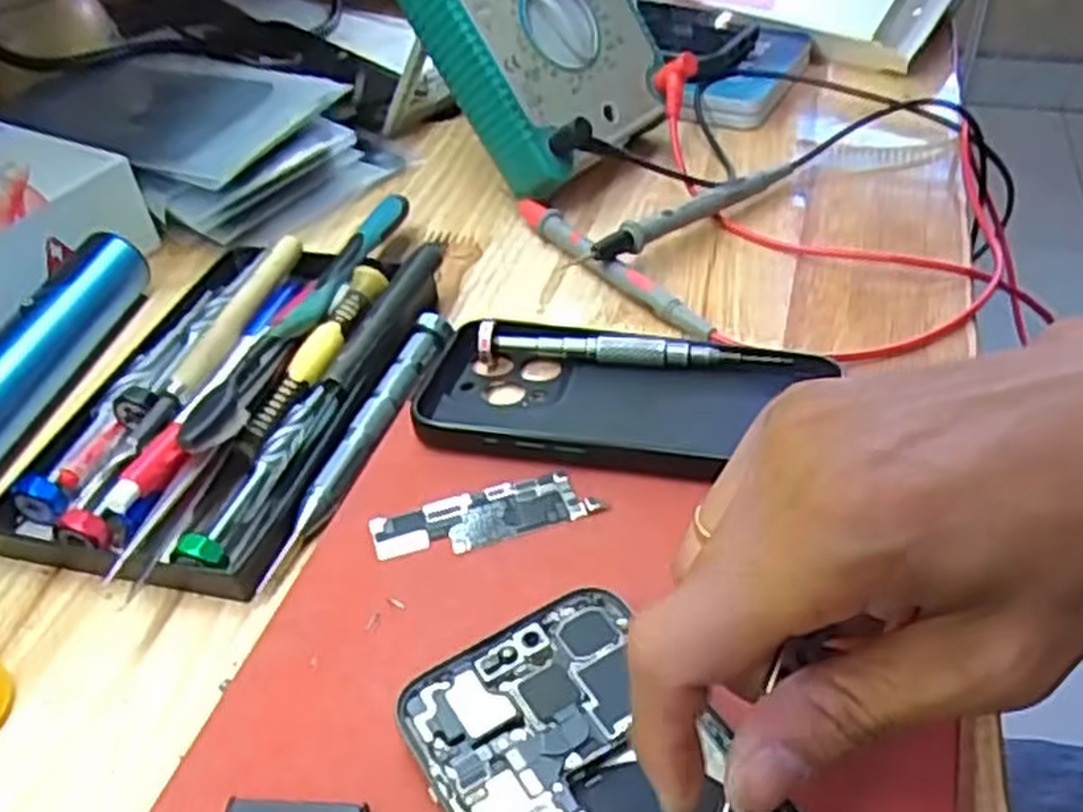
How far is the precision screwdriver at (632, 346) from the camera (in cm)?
35.5
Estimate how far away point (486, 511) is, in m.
0.298
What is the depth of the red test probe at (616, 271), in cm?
39.9
